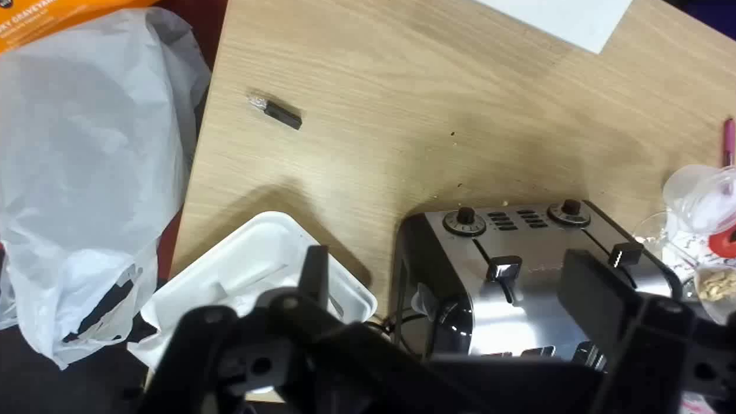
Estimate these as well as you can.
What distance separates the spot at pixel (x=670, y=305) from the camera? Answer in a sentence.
The spot at pixel (x=670, y=305) lies at roughly 11.5 cm from the camera.
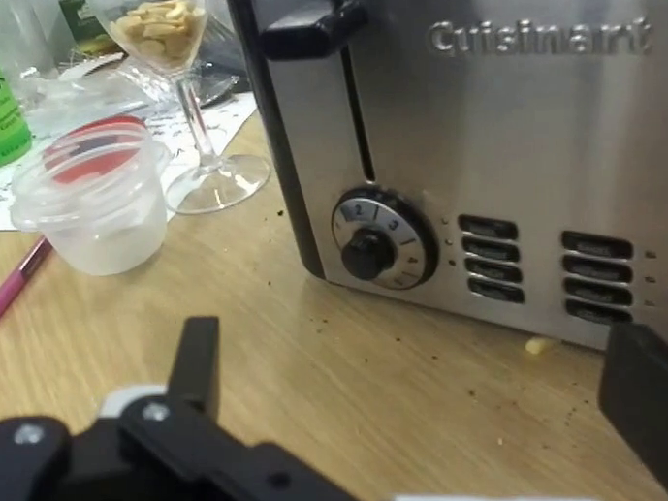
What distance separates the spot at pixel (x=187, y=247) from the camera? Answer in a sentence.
The spot at pixel (x=187, y=247) lies at roughly 43.4 cm from the camera.
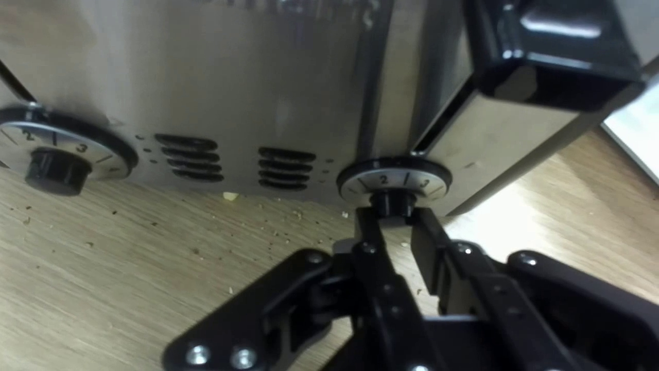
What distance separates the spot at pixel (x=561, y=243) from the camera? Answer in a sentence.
The spot at pixel (x=561, y=243) lies at roughly 23.7 cm from the camera.
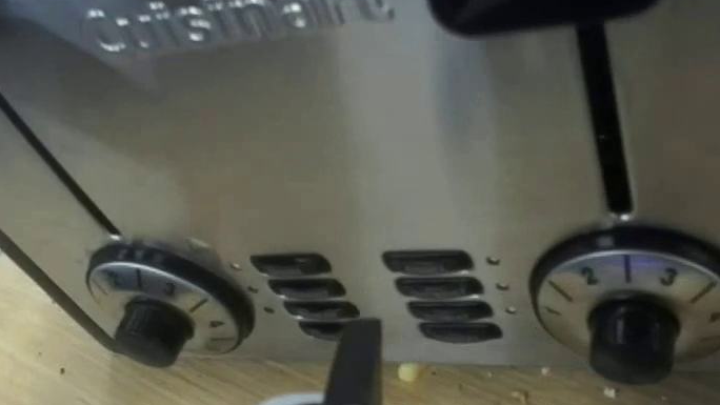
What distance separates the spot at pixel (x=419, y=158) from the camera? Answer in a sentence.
The spot at pixel (x=419, y=158) lies at roughly 16.9 cm from the camera.
